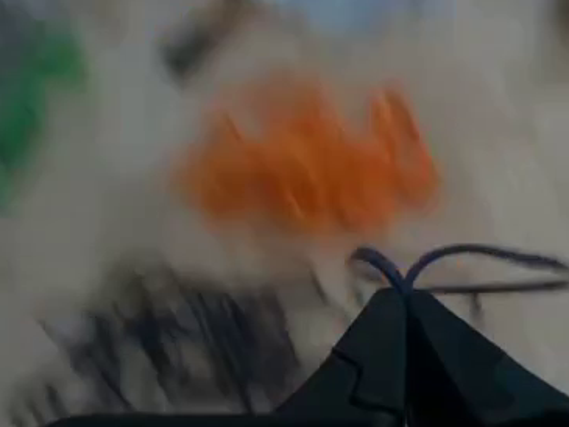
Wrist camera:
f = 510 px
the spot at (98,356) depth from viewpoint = 0.25 m.
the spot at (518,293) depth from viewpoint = 0.24 m.
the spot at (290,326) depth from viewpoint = 0.25 m.
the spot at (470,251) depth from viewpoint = 0.26 m.
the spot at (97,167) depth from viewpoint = 0.32 m.
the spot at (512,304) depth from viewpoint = 0.24 m.
